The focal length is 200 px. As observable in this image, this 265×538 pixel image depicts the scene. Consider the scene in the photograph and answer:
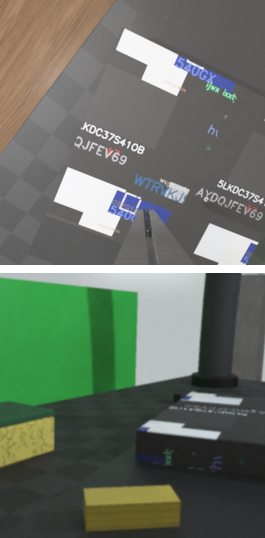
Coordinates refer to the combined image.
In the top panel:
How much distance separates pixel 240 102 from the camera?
20.7cm

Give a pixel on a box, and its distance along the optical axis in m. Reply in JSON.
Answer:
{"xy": [181, 155], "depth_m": 0.216}

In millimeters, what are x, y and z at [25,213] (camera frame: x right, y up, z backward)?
(-136, -103, -256)

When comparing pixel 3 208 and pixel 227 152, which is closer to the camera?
pixel 227 152

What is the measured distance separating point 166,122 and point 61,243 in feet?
0.695

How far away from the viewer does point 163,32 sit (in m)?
0.222

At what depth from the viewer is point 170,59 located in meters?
0.200

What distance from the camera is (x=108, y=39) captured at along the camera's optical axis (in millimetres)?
223

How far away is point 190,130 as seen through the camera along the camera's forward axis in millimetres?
212

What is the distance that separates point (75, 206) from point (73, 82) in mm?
142

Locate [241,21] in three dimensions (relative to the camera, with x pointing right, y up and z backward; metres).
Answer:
(0.126, 0.128, -0.221)

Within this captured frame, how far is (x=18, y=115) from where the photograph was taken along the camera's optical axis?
3.610 ft

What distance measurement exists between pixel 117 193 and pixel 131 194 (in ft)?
0.054

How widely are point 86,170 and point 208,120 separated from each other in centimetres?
14.4

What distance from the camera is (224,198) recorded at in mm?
225

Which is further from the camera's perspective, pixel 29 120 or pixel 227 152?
pixel 29 120

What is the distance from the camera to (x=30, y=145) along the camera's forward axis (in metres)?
0.242
